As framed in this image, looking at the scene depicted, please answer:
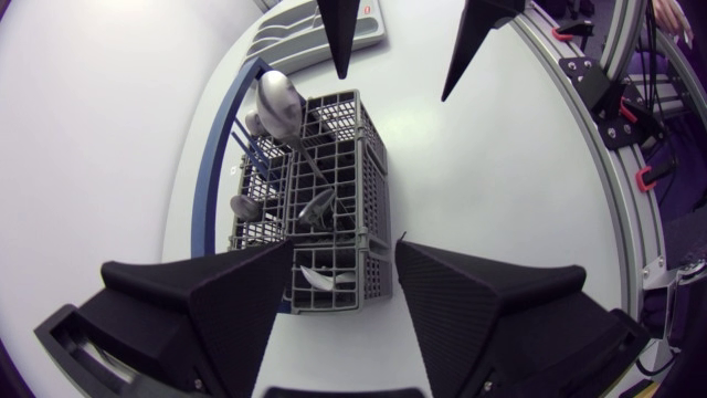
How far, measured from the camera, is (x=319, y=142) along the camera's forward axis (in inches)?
9.98

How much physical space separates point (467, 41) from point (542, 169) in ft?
0.753

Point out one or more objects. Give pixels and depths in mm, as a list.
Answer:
- large spoon [281, 100]: 189 mm
- blue curved handle [207, 181]: 141 mm

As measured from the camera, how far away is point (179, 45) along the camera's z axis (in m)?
0.647

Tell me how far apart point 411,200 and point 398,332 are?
16.5 centimetres

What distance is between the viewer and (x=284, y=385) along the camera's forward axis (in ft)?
0.884

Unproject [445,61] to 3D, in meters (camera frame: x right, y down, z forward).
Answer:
(0.175, -0.203, 0.368)

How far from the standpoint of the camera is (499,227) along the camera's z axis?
9.84 inches

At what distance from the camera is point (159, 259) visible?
49.5 centimetres

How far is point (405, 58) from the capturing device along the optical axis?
40.6 cm

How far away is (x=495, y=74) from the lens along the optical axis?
12.61 inches

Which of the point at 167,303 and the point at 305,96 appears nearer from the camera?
the point at 167,303

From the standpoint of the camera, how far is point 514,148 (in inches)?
10.73

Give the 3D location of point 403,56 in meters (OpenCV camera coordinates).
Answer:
(0.111, -0.225, 0.409)

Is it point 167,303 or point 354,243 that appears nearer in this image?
point 167,303

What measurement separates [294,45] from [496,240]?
1.811 feet

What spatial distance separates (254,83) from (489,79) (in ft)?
1.621

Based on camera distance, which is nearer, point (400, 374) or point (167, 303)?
point (167, 303)
